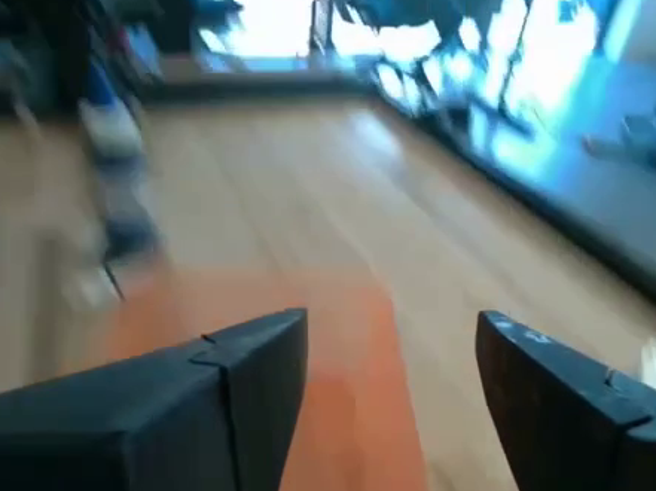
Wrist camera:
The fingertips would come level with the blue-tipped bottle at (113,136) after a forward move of 20.8 cm.
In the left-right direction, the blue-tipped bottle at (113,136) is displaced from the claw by 16.2 cm left.
